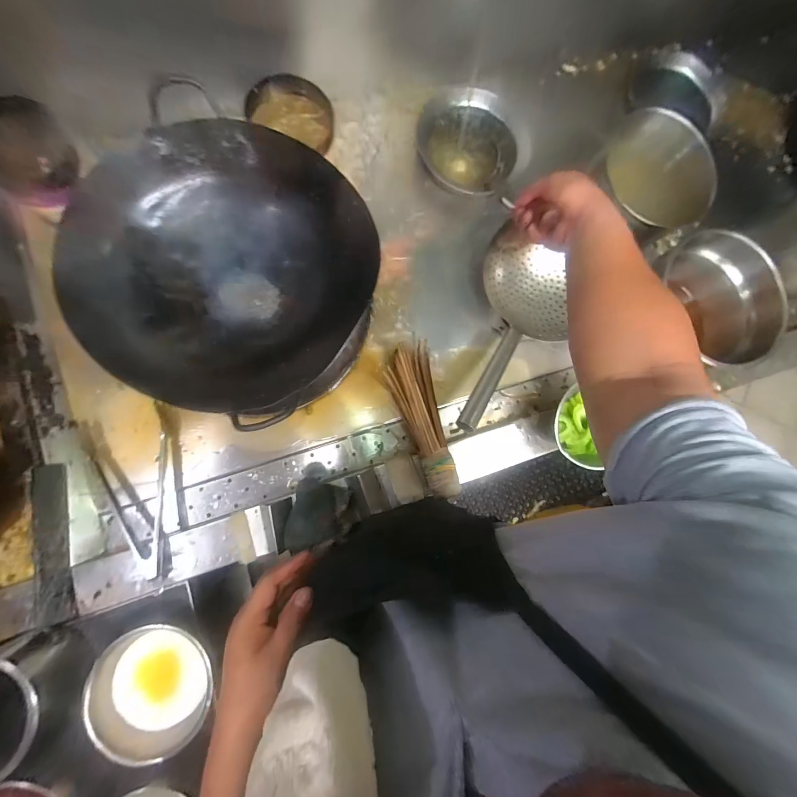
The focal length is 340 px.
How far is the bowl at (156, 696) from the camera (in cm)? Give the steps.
Endpoints: (149, 624), (149, 765)
Actual size ≈ 21.4 cm
Size in pixels = 765 - 624 = 141 px
Depth = focal length × actual size / size in pixels = 340 × 21.4 / 141 = 51.6 cm
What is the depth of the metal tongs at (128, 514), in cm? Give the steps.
Endpoints: (160, 433), (162, 576)
Actual size ≈ 24.3 cm
Size in pixels = √((162 - 160)² + (576 - 433)²) = 143 px
Depth = focal length × actual size / size in pixels = 340 × 24.3 / 143 = 57.8 cm
